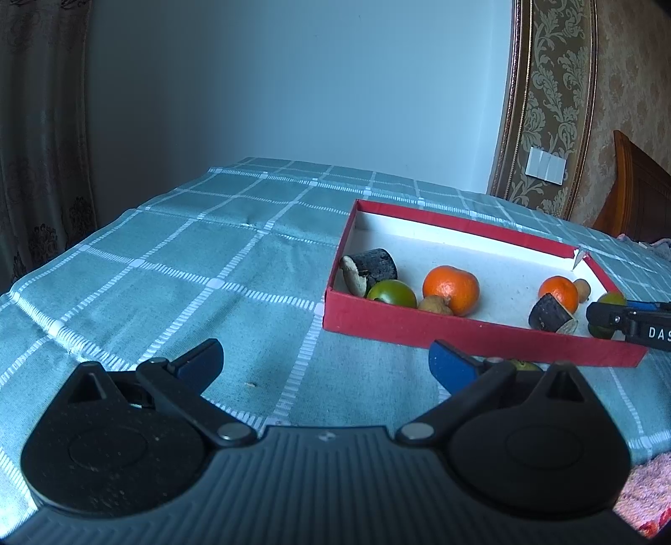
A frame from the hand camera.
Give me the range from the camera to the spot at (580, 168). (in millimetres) About 769 millimetres
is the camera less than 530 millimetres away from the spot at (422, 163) Nope
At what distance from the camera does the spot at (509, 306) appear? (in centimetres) About 25.2 centimetres
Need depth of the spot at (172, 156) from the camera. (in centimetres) About 78.3 centimetres
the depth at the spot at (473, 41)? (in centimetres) About 65.2 centimetres
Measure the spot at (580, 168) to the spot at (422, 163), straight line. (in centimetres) About 60.2 centimetres
